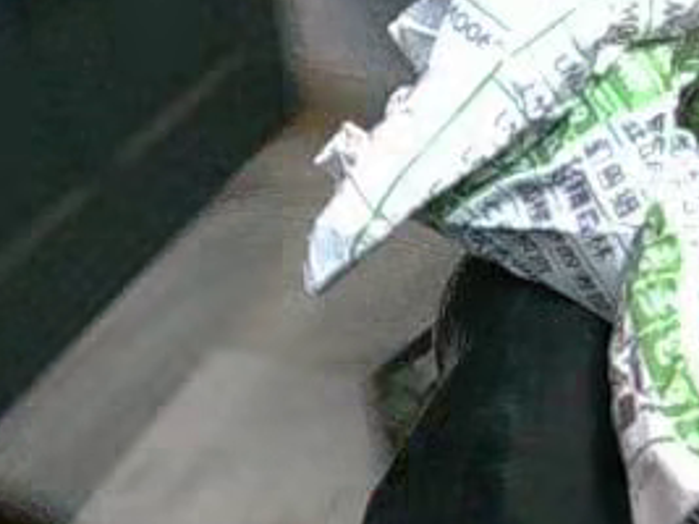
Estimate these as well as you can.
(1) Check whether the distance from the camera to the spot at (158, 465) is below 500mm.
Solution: No.
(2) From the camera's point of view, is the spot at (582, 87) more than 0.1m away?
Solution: No.
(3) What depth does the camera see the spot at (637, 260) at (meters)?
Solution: 0.068
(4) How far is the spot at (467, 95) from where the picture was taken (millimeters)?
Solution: 72
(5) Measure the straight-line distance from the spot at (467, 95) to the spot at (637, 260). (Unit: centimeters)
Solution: 1.6
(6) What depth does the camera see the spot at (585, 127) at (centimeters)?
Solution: 7.3
